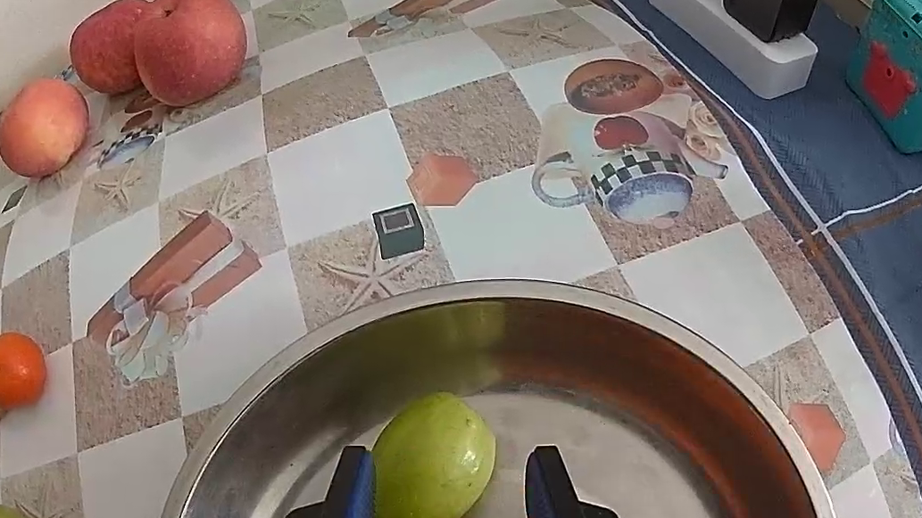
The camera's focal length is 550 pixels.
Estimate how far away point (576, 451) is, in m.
0.188
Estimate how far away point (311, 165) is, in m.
0.253
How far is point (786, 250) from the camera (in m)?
0.208
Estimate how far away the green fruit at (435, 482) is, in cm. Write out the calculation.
Physical size ~ 3.8 cm
Edges: (381, 430), (468, 513)
Size in the image = sqrt((468 - 381)**2 + (513 - 430)**2) = 120 px
Distance = focal length * physical size / size in the image = 550 * 3.8 / 120 = 17.4 cm
